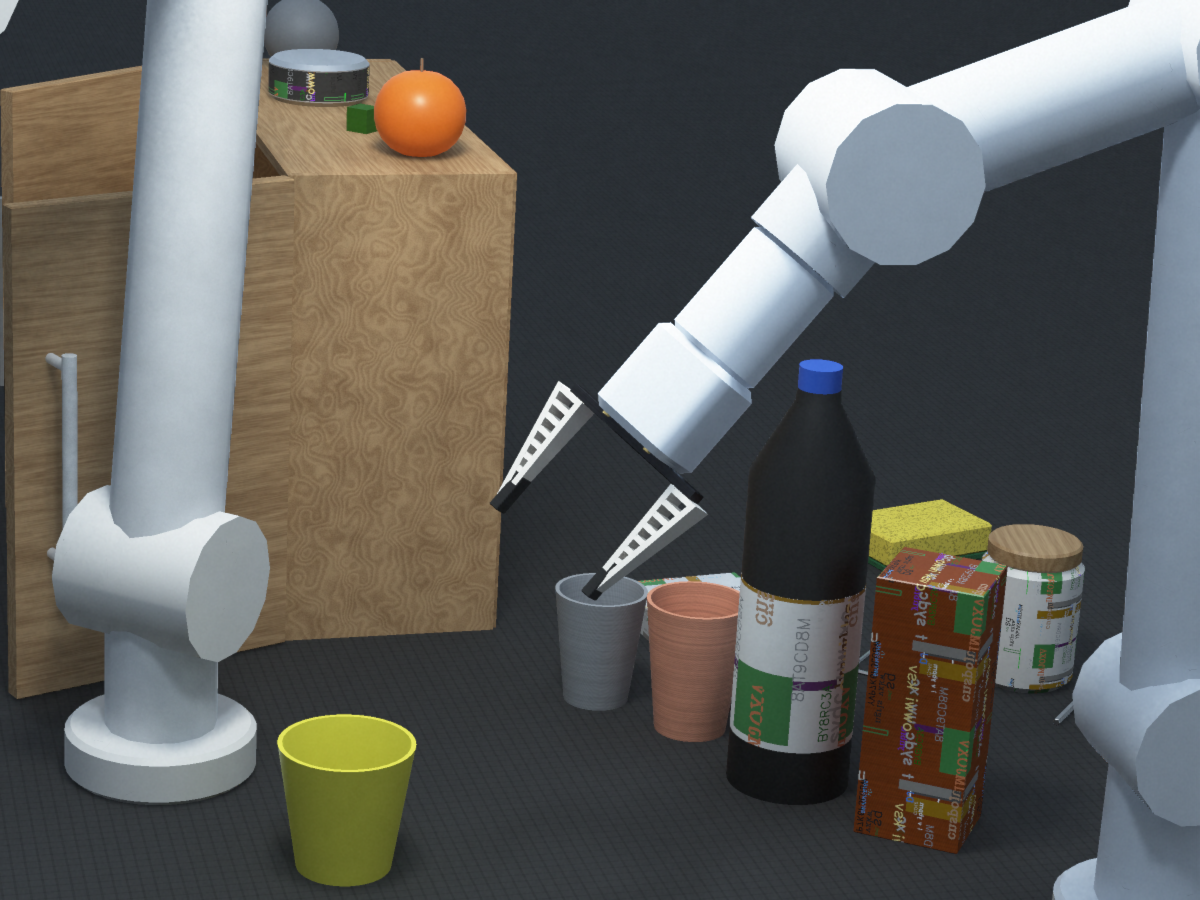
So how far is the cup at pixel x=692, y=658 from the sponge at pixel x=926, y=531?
Roughly 0.47m in a straight line.

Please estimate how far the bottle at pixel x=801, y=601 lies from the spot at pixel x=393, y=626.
Straight line: 0.43m.

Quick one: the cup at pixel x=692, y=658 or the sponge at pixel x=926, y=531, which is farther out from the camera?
That would be the sponge.

